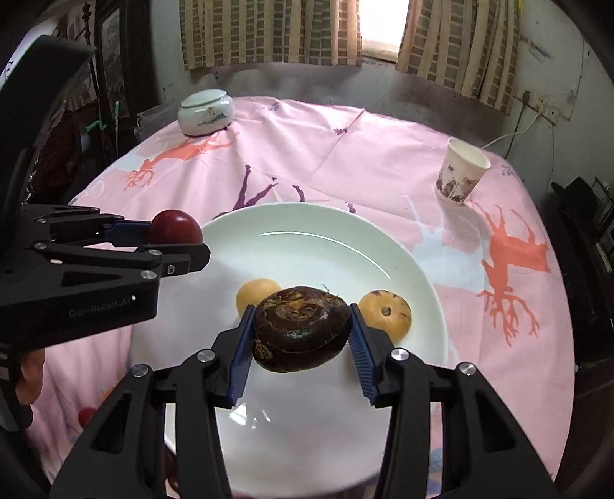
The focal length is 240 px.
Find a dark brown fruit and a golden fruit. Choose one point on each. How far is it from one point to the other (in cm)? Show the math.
Dark brown fruit: pixel (301, 324), depth ≈ 9.3 cm
Golden fruit: pixel (384, 311), depth ≈ 16.3 cm
Offset in the image plane ≈ 6.2 cm
Depth offset = 16.3 − 9.3 = 7.0 cm
Distance = √(offset in the image plane² + depth offset²) = √(6.2² + 7.0²) = 9.4 cm
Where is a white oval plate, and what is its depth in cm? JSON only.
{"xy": [303, 433], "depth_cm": 13.3}
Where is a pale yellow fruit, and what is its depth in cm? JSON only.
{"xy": [254, 290], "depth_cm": 17.1}
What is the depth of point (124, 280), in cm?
6.4
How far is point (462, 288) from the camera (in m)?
0.20
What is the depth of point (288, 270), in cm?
22.1
